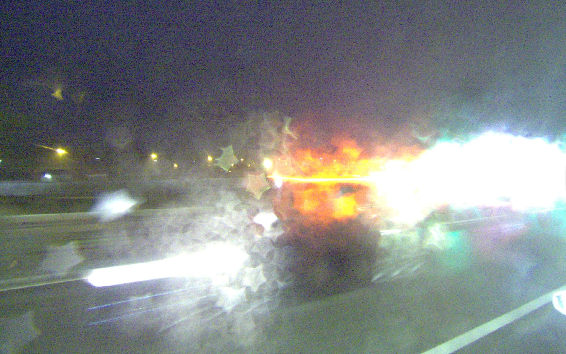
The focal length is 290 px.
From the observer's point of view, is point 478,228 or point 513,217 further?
point 513,217

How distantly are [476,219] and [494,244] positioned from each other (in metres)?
4.65

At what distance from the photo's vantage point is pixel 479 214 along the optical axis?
458 inches

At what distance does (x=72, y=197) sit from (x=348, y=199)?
8.39 meters

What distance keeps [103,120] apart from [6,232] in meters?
7.72

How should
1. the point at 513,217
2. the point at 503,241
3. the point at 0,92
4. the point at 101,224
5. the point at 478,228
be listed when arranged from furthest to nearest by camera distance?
the point at 513,217
the point at 0,92
the point at 478,228
the point at 503,241
the point at 101,224

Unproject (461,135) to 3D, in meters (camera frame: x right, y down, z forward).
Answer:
(8.61, -2.05, 14.18)

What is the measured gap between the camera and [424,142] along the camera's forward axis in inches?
572

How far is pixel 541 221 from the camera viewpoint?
34.7ft

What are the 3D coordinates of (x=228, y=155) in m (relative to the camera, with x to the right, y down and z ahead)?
(-2.87, -1.14, 14.80)

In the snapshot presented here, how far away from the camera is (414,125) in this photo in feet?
50.5

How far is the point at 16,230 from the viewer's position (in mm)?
4300

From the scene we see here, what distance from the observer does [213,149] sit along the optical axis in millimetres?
15044

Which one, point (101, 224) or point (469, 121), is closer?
point (101, 224)

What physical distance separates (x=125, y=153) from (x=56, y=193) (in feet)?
13.0

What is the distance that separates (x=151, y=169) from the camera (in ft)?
37.8

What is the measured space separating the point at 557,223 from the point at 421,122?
7.16 meters

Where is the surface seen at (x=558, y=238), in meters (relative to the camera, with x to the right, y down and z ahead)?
(7.37, 1.53, 7.83)

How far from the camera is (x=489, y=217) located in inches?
454

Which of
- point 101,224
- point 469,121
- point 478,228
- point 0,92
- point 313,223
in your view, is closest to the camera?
point 313,223

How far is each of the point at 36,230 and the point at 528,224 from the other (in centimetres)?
1339

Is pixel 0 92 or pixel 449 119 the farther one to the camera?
pixel 449 119

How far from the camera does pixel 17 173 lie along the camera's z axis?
963 cm
